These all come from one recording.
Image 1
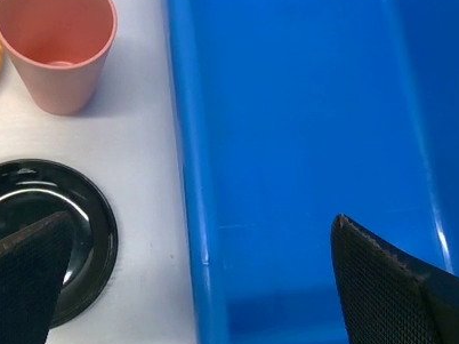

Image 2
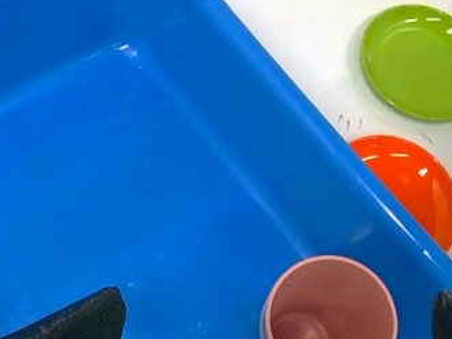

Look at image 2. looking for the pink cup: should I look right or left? right
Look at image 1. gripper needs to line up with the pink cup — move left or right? left
